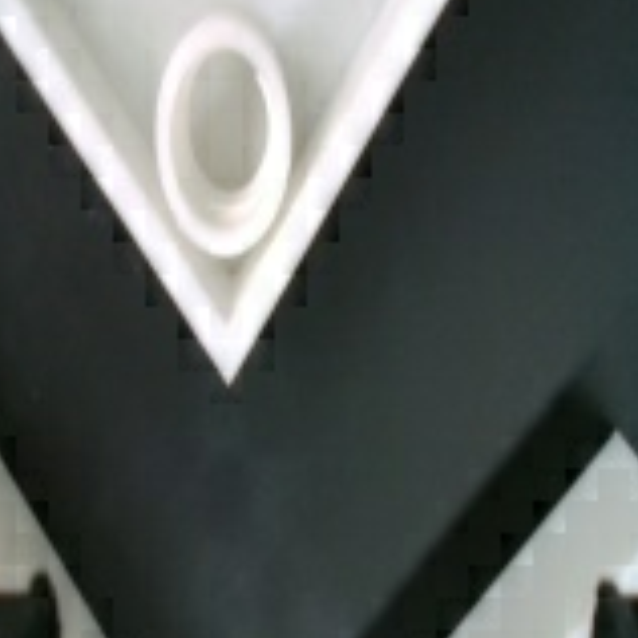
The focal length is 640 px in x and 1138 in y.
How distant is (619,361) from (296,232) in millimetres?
111

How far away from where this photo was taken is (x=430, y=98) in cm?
18.3

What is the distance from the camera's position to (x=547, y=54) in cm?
18.4

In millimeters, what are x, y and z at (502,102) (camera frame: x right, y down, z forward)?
(52, -35, 185)

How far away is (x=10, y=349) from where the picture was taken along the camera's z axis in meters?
0.184

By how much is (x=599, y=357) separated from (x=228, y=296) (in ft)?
0.382

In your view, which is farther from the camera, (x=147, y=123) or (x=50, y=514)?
(x=50, y=514)

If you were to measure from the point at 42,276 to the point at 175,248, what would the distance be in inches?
2.12

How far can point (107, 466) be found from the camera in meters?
0.193

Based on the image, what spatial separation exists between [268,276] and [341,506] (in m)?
0.063

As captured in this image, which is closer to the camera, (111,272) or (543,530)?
(111,272)

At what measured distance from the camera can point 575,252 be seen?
0.195m

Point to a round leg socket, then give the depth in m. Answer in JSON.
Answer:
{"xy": [220, 131], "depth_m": 0.175}

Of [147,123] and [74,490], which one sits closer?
[147,123]

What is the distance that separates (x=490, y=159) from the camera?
18.8 cm

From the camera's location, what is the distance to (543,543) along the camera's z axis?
0.205m

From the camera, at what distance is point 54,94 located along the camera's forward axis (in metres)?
0.144

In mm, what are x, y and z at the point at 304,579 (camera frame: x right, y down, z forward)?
(-5, 47, 206)
